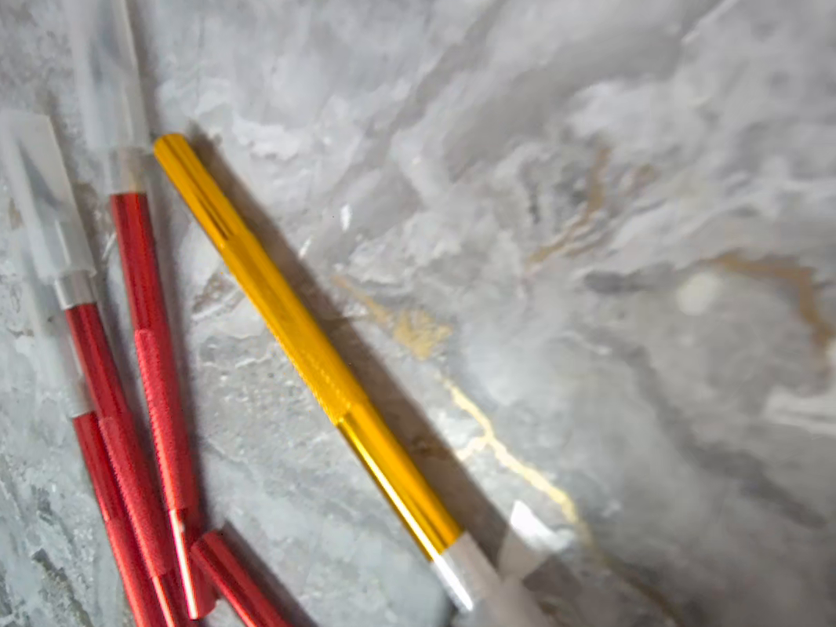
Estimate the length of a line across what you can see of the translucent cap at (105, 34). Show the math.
Actual span ~ 1.3 cm
Edges: (70, 40), (130, 30)
Span in the image = sqrt((130 - 70)**2 + (40 - 30)**2) = 61 px
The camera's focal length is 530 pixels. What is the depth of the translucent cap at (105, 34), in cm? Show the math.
Depth = focal length * actual span / span in the image = 530 * 1.3 / 61 = 11.3 cm
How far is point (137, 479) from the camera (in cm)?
13.2
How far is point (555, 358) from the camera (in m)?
0.08
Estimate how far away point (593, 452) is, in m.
0.08
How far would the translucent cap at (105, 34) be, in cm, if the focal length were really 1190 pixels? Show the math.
Depth = focal length * actual span / span in the image = 1190 * 1.3 / 61 = 25.4 cm
